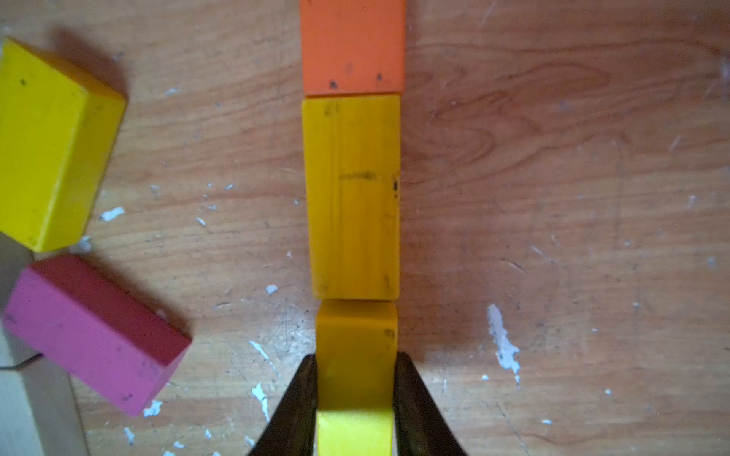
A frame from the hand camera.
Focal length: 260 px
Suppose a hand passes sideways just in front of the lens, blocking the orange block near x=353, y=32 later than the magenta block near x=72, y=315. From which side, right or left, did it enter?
Left.
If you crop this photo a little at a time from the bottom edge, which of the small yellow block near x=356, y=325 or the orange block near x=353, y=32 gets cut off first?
The small yellow block.
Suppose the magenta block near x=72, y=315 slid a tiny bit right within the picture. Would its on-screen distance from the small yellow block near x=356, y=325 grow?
No.
